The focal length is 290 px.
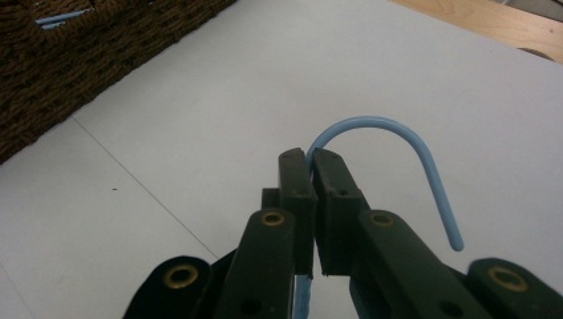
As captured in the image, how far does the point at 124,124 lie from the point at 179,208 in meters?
0.094

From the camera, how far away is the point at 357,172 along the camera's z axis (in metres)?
0.203

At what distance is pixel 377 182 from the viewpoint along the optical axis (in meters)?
0.199

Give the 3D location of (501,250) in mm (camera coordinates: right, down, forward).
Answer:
(133, 55, 172)

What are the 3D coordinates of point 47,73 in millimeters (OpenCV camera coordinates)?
(-177, -64, 216)

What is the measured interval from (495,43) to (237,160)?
25.8 centimetres

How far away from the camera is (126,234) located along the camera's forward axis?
0.617 ft

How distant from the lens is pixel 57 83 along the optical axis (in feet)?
0.733

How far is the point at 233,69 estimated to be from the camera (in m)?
0.262

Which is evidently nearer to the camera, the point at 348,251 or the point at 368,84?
the point at 348,251

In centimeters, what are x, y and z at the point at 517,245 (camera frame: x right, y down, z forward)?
(14.3, 5.2, 17.3)

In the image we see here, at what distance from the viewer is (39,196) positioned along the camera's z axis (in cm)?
20.5

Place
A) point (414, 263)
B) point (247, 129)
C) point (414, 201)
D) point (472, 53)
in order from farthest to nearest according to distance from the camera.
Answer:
point (472, 53) → point (247, 129) → point (414, 201) → point (414, 263)

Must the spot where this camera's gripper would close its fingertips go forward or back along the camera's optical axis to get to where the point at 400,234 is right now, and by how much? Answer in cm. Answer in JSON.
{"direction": "back", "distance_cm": 4.8}

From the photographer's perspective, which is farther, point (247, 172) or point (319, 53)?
point (319, 53)

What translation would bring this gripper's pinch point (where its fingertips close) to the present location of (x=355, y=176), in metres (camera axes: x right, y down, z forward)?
(0.043, 0.005, 0.090)

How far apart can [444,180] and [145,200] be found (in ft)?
0.679

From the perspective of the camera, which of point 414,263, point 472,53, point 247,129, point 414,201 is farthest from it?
point 472,53

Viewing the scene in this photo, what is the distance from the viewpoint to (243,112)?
23.6 centimetres

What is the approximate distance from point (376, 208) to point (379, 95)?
3.94 inches

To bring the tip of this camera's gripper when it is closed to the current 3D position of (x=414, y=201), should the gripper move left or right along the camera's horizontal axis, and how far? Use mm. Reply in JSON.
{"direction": "right", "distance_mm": 80}

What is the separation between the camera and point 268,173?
20.6cm

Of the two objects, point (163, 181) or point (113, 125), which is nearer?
point (163, 181)

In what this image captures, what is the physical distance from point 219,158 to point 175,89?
8.5 cm

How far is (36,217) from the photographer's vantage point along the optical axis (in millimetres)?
197

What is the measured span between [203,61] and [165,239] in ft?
0.543

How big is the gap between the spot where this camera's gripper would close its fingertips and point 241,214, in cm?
9.2
